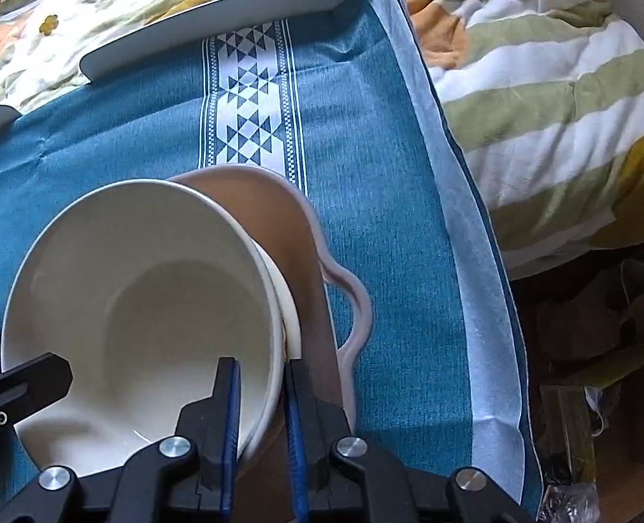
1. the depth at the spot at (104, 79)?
284 mm
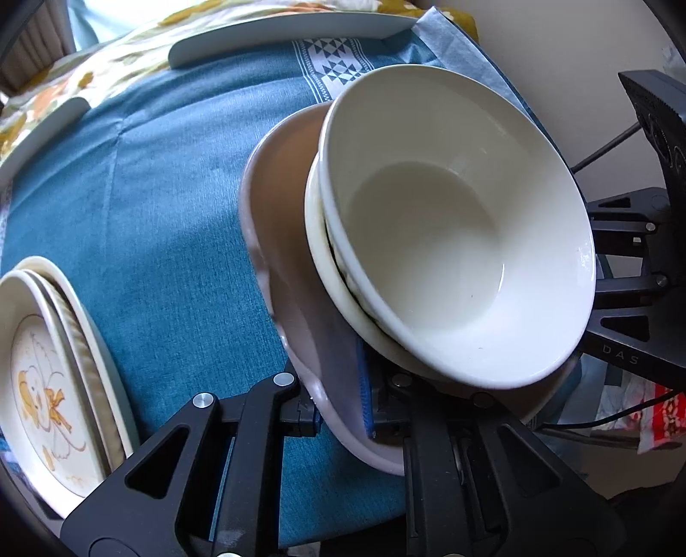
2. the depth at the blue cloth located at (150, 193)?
141 mm
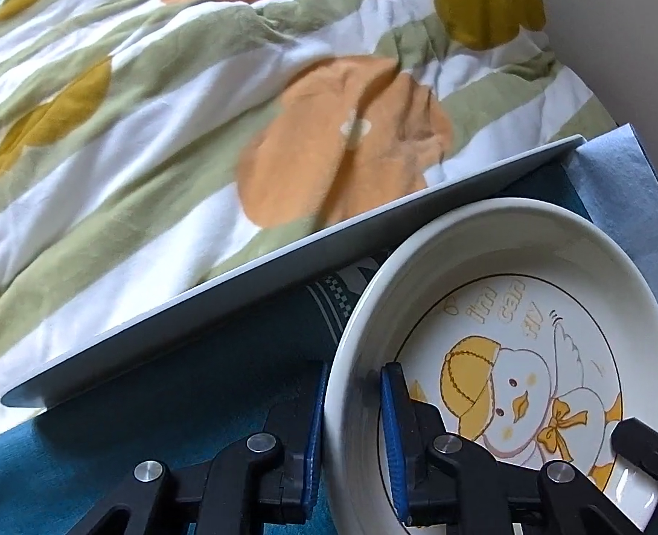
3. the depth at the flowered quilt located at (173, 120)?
363 mm
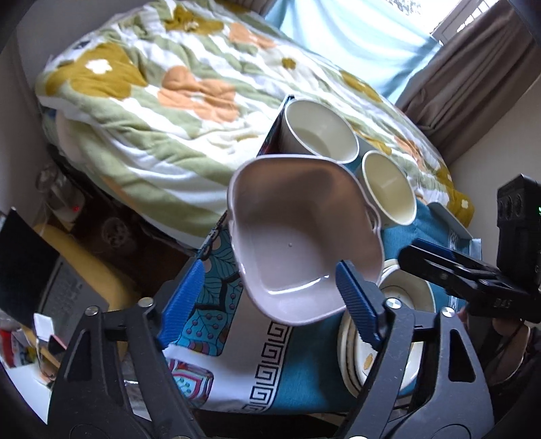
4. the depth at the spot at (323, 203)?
259 mm
